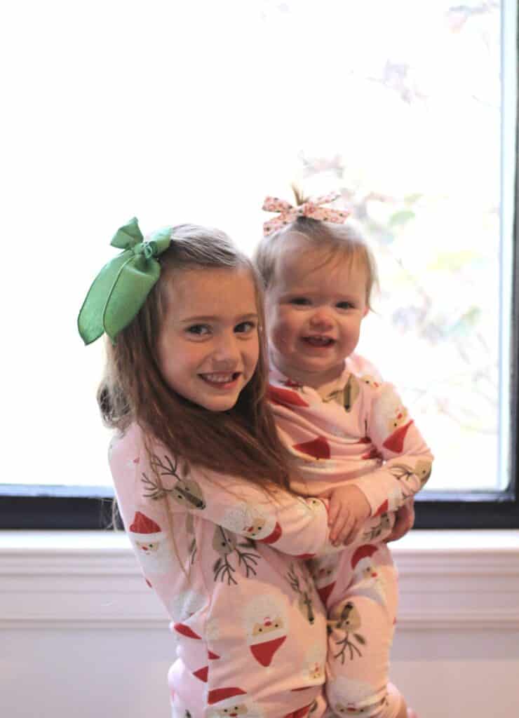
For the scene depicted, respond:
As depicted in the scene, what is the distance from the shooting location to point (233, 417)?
3.82 feet

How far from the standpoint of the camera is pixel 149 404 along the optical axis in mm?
1094

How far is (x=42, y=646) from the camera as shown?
4.94ft

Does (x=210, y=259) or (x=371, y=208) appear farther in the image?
(x=371, y=208)

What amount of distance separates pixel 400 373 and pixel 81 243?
0.62 meters

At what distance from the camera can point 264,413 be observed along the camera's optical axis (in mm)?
1179

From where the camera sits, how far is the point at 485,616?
149cm

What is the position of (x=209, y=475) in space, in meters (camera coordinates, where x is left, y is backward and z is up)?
(0.06, -1.10, -0.14)

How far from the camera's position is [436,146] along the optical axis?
5.14 ft

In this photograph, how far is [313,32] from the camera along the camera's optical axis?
153 centimetres

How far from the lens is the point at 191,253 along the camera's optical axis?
3.51 feet

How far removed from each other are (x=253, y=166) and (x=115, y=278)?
59cm

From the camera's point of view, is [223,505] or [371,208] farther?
[371,208]

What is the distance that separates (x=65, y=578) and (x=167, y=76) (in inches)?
34.2

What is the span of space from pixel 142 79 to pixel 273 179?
11.2 inches

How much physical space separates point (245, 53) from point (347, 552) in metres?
0.87

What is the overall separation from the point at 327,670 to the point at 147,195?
2.80ft

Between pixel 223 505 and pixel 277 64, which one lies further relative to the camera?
pixel 277 64

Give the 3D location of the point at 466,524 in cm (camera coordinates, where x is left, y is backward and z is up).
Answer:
(-37, -159, -29)

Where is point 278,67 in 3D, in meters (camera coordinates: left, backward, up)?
(-0.03, -1.55, 0.51)

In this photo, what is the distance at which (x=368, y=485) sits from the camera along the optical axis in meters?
1.19
